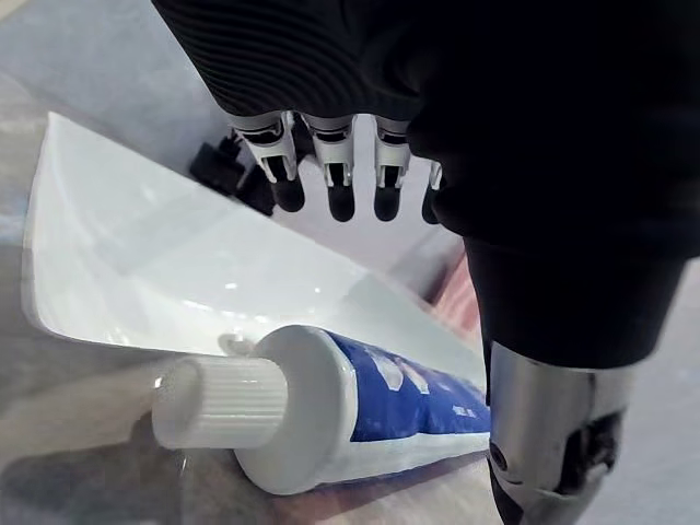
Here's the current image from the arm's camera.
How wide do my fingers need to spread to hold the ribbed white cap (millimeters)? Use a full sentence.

From the image, the width of the ribbed white cap is estimated at 16mm.

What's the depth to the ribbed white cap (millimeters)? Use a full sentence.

The depth of the ribbed white cap is 60mm.

